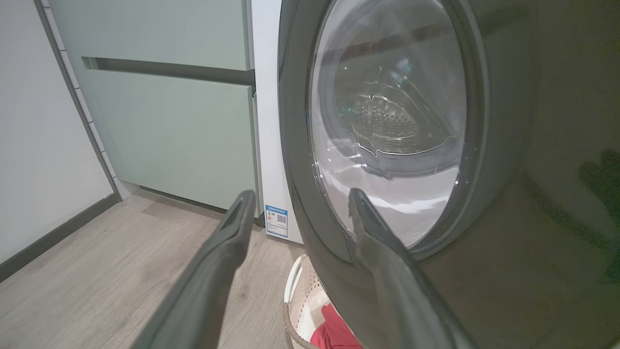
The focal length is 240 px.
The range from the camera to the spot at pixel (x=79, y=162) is 29.1 inches.
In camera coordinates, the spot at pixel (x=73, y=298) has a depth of 22.7 inches.
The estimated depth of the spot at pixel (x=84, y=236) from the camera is 29.4 inches.
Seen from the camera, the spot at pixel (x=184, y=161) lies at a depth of 27.1 inches.
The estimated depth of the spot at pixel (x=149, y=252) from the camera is 28.1 inches.
